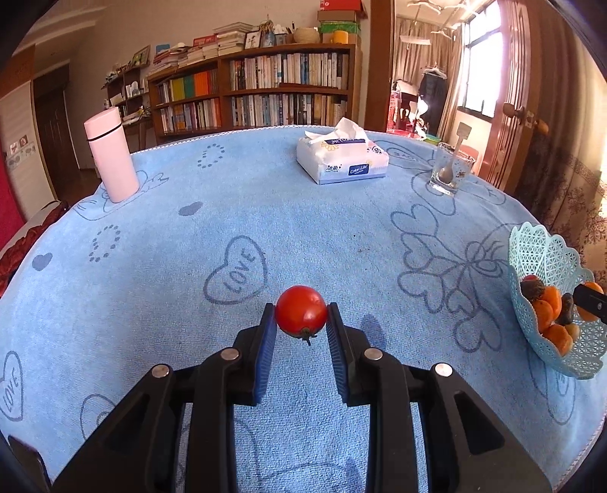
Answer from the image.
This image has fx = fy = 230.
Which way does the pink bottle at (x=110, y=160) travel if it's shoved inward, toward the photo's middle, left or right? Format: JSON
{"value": "right"}
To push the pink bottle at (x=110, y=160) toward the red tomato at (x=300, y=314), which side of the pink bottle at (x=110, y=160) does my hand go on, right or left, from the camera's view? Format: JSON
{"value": "left"}
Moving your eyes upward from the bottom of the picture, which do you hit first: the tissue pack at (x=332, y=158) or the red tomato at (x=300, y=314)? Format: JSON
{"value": "the red tomato"}
